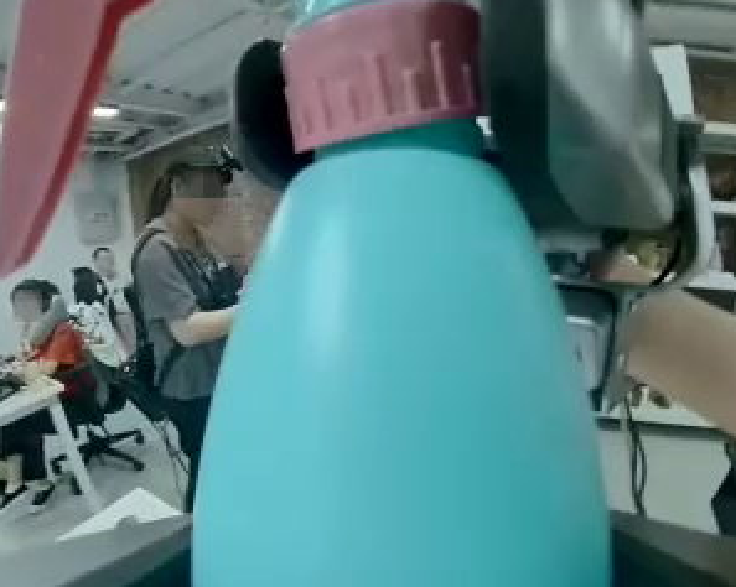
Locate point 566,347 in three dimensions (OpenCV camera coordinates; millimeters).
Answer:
(39, 10, 68)

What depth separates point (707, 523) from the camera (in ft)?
4.457

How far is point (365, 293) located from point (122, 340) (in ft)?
9.060

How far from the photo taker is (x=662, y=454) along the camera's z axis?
200.0cm

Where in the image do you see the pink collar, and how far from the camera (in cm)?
(382,75), 7.3 cm

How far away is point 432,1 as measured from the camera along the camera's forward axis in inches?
2.70

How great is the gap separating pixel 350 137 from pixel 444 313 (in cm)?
4.4

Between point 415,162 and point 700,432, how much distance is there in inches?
136.99

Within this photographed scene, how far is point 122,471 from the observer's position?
2.062 meters

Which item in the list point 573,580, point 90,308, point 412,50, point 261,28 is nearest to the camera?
point 573,580

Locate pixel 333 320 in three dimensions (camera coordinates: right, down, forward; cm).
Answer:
(-0.6, 0.5, 6.2)

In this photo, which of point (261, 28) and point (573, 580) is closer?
point (573, 580)

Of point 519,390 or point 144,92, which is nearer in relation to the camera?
point 519,390

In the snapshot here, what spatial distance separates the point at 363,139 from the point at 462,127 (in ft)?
0.072

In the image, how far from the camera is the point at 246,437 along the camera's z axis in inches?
2.46

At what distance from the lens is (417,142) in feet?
0.250

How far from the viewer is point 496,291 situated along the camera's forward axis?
0.211 ft

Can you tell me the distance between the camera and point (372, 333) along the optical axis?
60 mm
